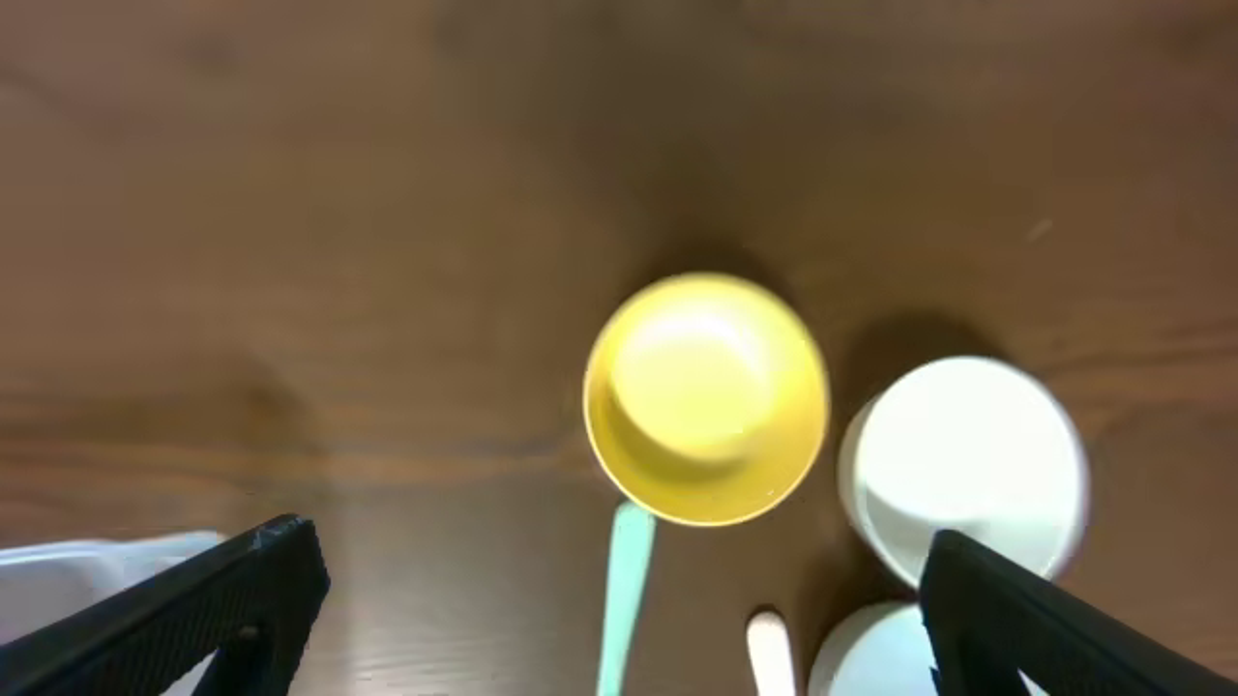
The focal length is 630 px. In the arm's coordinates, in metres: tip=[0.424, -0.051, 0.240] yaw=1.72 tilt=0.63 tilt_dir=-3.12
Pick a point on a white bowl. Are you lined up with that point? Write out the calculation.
White bowl: at (962, 470)
Where the gripper would land if lowered straight down: (569, 498)
Offset right in the image ≈ 0.222 m
Offset up in the image ≈ 0.016 m
Image right, in the arm's axes = (cos(yaw), sin(yaw)) = (cos(1.72), sin(1.72)) = (-0.149, 0.989)
Image up, in the arm's axes = (-sin(yaw), cos(yaw)) = (-0.989, -0.149)
Move = offset right · image right + offset up · image up = 0.222 · (-0.149, 0.989) + 0.016 · (-0.989, -0.149) = (-0.049, 0.217) m
New position = tip + move = (0.424, -0.051) + (-0.049, 0.217) = (0.375, 0.166) m
Length of the move = √((-0.049)² + 0.217²) = 0.222 m
Lined up (within 0.02 m)? 0.222 ≥ 0.02, so no
